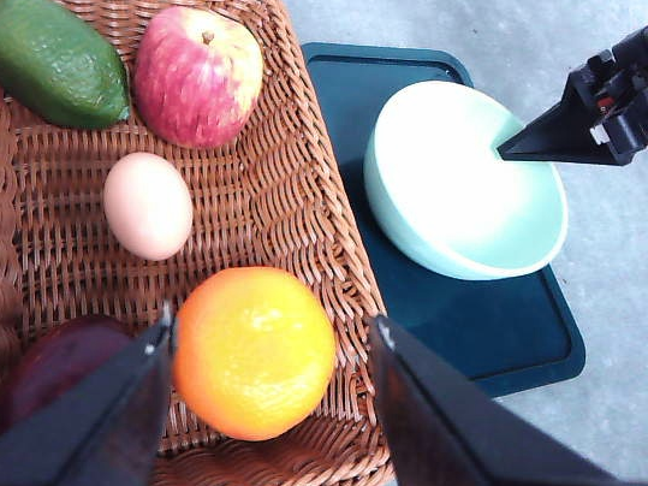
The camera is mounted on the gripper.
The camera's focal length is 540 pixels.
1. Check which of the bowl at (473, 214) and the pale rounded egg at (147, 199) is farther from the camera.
The bowl
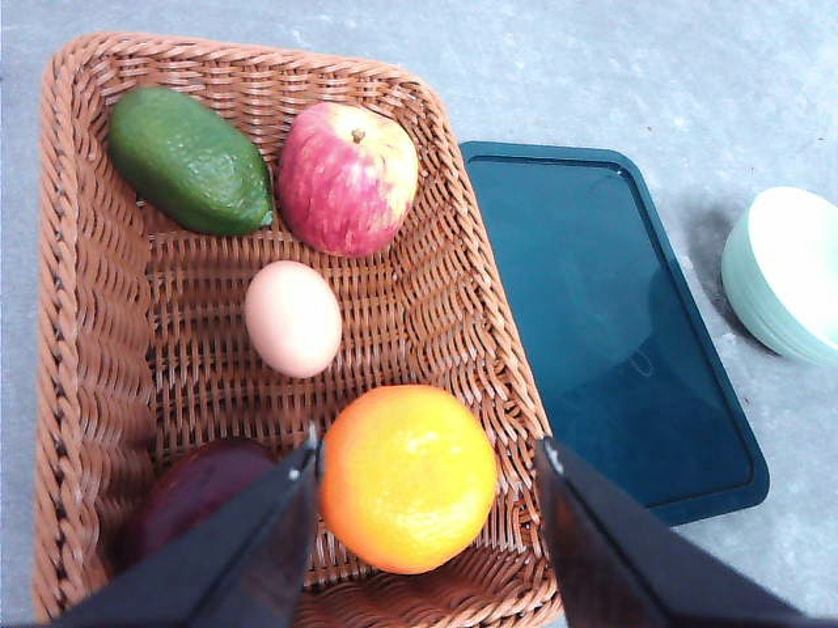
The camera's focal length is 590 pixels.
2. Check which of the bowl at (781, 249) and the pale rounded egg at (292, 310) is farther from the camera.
The bowl
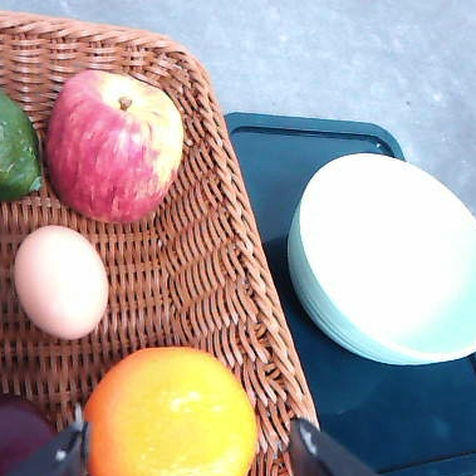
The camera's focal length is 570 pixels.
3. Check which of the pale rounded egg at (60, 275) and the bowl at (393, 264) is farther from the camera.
The bowl
